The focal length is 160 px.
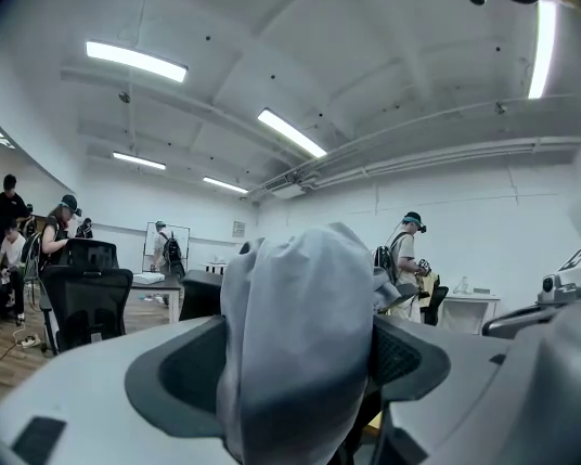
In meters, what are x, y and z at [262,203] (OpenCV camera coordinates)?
(-0.985, -1.045, 5.744)

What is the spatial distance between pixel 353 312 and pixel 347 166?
3.735 m

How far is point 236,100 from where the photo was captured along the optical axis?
7.545 feet

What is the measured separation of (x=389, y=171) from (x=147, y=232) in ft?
18.751

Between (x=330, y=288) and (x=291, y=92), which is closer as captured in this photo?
(x=330, y=288)

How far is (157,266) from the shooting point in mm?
2638

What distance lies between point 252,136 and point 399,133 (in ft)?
9.520

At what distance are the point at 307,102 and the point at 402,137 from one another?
193.1 cm

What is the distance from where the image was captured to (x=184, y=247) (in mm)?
4254

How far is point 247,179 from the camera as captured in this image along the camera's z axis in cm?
464.4

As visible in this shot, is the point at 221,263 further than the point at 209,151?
Yes

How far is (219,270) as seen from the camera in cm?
458.7

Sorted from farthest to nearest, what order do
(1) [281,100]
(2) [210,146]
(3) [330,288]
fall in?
(2) [210,146] → (1) [281,100] → (3) [330,288]

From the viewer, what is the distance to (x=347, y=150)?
3.046 m

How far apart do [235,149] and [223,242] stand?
9.375ft

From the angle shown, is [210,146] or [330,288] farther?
[210,146]

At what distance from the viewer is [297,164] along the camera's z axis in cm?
384.9

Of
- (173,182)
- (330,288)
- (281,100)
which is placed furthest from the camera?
(173,182)

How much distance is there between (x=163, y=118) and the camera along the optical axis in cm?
236.4

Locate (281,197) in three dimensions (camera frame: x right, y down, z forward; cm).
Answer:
(-27.4, -102.9, 477.8)

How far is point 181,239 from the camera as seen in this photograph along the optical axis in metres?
4.199

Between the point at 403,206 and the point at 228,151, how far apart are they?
3.992 m

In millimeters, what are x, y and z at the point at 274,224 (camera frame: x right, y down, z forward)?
(-492, -238, 5094)
